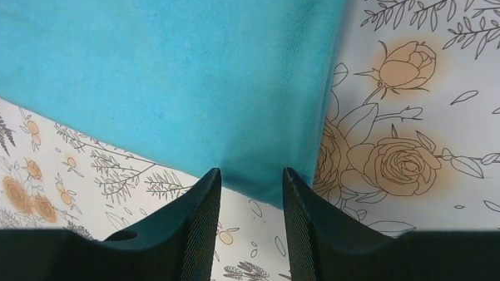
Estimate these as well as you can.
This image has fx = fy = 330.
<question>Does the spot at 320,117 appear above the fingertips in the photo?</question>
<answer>Yes.</answer>
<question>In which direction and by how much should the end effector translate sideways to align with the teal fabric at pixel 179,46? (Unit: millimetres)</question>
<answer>Probably 33mm left.</answer>
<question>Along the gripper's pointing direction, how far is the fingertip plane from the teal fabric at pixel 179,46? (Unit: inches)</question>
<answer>1.8in in the pointing direction.</answer>
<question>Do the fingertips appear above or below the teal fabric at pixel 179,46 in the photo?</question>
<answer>The fingertips appear below the teal fabric at pixel 179,46 in the photo.</answer>
